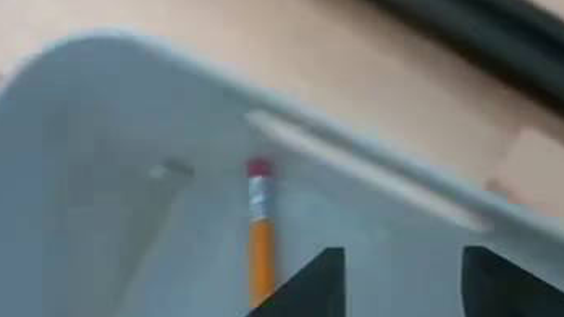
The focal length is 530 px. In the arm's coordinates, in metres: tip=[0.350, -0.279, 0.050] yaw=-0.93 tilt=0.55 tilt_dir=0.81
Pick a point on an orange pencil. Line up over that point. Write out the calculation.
Orange pencil: pixel (260, 170)
Where the gripper would land: (407, 267)
Offset right in the image ≈ -0.047 m
Offset up in the image ≈ 0.030 m
Image right, in the arm's axes = (cos(yaw), sin(yaw)) = (cos(-0.93), sin(-0.93)) = (0.598, -0.802)
Image up, in the arm's axes = (-sin(yaw), cos(yaw)) = (0.802, 0.598)
Move = offset right × image right + offset up × image up = -0.047 × (0.598, -0.802) + 0.030 × (0.802, 0.598) = (-0.004, 0.056) m
New position = tip + move = (0.350, -0.279) + (-0.004, 0.056) = (0.346, -0.223) m
Distance to move = √((-0.004)² + 0.056²) = 0.056 m
Lined up before moving (within 0.02 m)? 0.056 ≥ 0.02, so no
